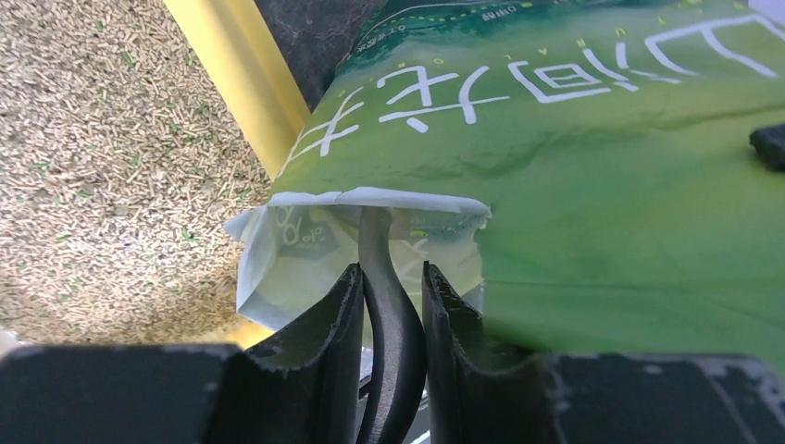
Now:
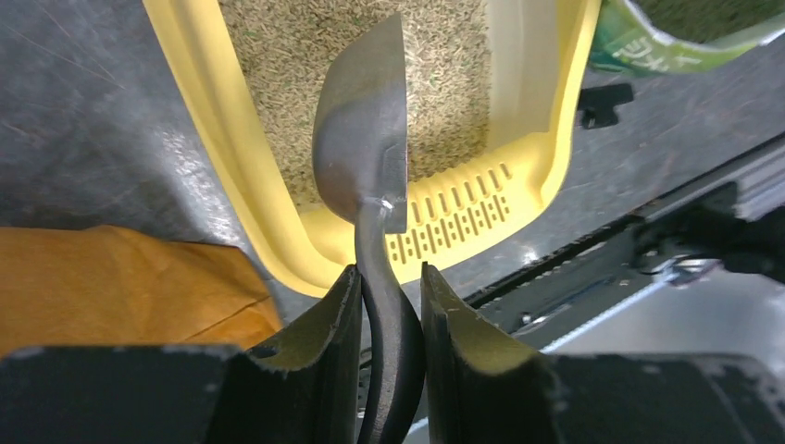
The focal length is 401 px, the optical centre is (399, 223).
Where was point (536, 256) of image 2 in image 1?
hidden
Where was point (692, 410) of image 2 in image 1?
on the gripper
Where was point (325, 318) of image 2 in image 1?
on the gripper
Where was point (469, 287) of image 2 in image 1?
hidden
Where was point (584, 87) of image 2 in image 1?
hidden
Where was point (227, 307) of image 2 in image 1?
out of view
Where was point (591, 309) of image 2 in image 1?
hidden
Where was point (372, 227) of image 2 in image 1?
moved
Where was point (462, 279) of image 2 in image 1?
hidden
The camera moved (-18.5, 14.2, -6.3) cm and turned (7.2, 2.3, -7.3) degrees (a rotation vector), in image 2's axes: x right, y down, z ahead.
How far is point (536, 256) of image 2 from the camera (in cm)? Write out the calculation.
In image 1: hidden, so can't triangulate
Depth by eye ≈ 49.4 cm
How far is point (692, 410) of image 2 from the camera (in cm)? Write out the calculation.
In image 1: it moves with the camera, so can't triangulate
Depth by eye ≈ 3.1 cm
